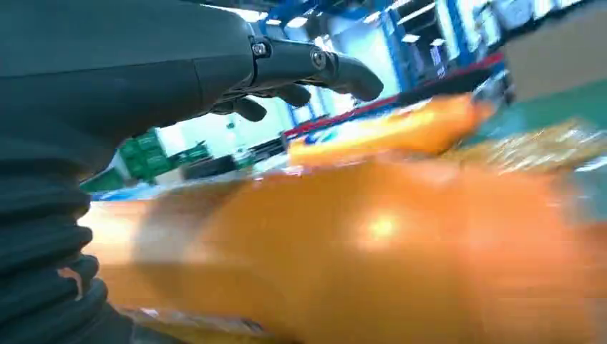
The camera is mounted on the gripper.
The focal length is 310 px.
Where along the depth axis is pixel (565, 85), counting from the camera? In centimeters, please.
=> 56.9 centimeters
